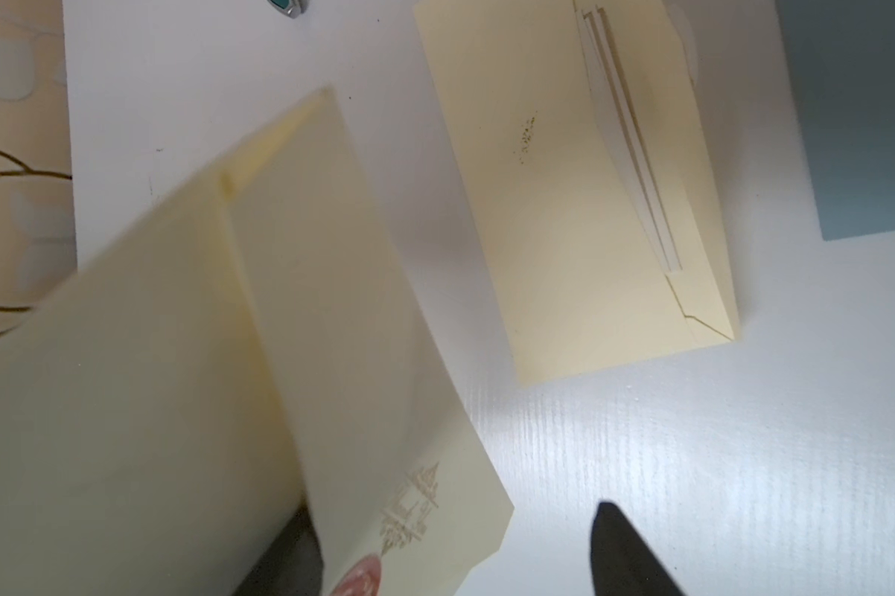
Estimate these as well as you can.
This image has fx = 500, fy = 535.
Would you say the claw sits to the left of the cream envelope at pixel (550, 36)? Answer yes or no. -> Yes.
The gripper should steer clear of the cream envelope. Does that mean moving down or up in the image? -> down
